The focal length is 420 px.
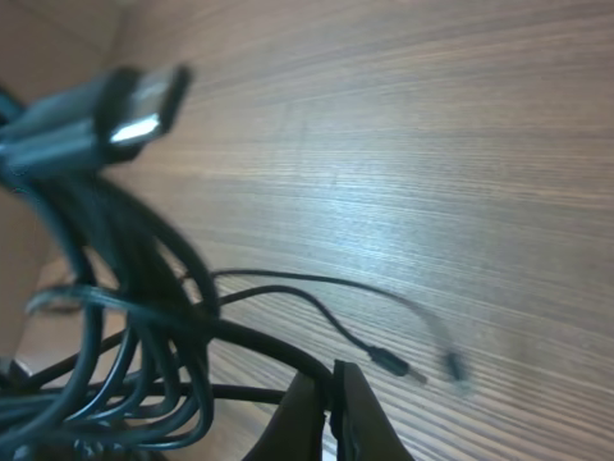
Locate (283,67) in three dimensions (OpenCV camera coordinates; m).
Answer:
(-0.030, -0.210, 0.534)

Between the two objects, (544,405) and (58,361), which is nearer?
(544,405)

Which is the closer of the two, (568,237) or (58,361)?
(568,237)

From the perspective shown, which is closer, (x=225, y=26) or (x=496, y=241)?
(x=496, y=241)

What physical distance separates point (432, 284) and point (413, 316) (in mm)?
32

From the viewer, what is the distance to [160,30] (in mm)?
801

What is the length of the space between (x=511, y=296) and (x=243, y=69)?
46.7 cm

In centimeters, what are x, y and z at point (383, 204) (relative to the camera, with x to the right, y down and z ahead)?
(7.3, -2.5, 39.1)

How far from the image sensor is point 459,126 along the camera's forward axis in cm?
35.7

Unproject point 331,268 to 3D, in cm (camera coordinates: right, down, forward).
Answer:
(2.5, 3.7, 41.2)

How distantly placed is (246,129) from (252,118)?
0.017 m

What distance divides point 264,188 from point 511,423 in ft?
1.144

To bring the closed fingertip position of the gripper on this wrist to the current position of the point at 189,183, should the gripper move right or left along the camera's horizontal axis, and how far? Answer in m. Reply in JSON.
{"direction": "left", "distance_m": 0.173}

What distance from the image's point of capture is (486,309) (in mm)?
309

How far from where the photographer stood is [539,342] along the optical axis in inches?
11.06

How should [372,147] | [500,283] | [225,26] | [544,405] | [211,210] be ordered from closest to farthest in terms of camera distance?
[544,405]
[500,283]
[372,147]
[211,210]
[225,26]

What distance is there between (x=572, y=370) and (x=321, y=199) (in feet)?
0.887

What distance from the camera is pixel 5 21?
2.657 feet

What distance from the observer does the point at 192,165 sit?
618mm

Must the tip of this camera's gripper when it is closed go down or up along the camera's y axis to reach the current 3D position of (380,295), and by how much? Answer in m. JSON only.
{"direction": "down", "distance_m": 0.023}

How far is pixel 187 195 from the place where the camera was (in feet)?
1.992

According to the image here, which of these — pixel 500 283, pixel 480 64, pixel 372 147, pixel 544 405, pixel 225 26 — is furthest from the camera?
pixel 225 26

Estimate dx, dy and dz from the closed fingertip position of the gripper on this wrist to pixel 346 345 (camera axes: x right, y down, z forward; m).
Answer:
(0.031, 0.071, 0.287)

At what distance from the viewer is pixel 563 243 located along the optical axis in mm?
285

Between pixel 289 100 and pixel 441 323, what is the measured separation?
1.066 ft

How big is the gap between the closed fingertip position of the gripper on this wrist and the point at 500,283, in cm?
25.5

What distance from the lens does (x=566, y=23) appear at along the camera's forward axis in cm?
31.8
